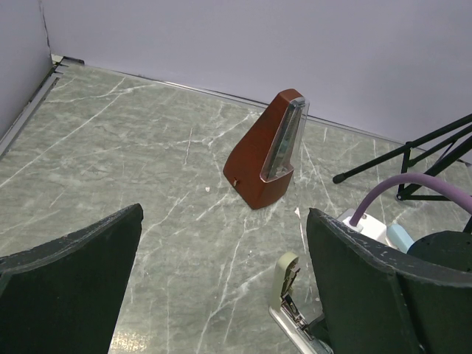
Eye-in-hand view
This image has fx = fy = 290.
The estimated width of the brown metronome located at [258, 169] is 9.7 centimeters.
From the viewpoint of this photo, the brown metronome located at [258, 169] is 48.0 centimeters away.
